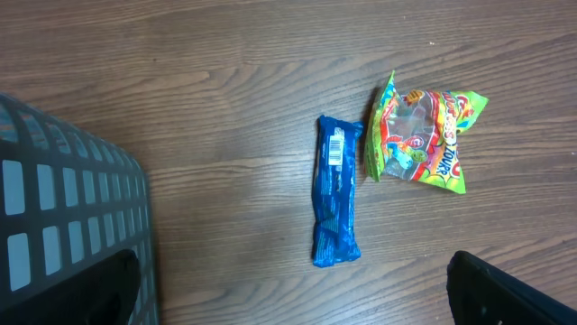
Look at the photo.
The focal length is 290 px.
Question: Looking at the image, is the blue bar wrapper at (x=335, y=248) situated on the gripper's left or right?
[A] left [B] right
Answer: [B] right

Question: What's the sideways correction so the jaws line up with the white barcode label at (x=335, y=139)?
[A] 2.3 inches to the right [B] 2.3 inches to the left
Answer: [A] 2.3 inches to the right

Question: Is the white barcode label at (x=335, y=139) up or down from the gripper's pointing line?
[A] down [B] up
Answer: [A] down

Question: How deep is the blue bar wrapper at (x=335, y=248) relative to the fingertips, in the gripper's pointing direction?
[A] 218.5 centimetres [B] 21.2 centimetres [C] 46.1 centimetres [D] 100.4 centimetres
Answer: [B] 21.2 centimetres

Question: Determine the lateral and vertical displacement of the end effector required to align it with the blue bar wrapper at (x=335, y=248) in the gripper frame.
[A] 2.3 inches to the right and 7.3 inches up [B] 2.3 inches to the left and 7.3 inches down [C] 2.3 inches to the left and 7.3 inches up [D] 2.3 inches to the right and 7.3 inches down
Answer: [D] 2.3 inches to the right and 7.3 inches down

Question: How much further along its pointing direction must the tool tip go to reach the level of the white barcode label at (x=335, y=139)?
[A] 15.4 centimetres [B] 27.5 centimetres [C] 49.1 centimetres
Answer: [B] 27.5 centimetres

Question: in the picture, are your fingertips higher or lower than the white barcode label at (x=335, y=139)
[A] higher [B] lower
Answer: [B] lower

